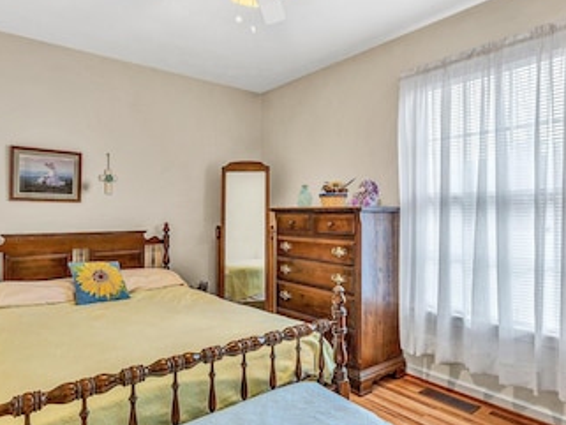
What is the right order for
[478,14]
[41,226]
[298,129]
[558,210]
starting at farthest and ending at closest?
[298,129]
[41,226]
[478,14]
[558,210]

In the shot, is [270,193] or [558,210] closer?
[558,210]

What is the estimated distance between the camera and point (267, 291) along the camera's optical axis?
3.71 metres

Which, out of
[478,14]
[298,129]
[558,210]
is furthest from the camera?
[298,129]

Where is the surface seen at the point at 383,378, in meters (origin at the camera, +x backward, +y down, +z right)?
(-3.20, 1.27, 0.76)

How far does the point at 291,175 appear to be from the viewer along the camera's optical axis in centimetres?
441

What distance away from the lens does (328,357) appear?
7.04 feet

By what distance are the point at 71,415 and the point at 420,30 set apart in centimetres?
327

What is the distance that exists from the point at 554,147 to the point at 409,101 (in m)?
1.05

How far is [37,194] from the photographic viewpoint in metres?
3.39

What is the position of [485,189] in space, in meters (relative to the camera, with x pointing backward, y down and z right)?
(-2.72, -0.15, 1.31)

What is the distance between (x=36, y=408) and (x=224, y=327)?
44.9 inches

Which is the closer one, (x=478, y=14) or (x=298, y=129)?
(x=478, y=14)

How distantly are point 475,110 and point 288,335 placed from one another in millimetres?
1976

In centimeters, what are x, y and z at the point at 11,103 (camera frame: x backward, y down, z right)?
(-328, -88, -219)

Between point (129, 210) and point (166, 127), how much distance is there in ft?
2.99

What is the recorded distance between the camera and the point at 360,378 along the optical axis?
117 inches

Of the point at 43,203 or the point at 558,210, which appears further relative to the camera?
the point at 43,203

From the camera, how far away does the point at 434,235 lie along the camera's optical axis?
303 cm

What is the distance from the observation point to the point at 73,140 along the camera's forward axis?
3.56m

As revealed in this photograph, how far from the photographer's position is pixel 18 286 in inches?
116

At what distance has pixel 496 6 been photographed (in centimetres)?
275

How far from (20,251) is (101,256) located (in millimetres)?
627
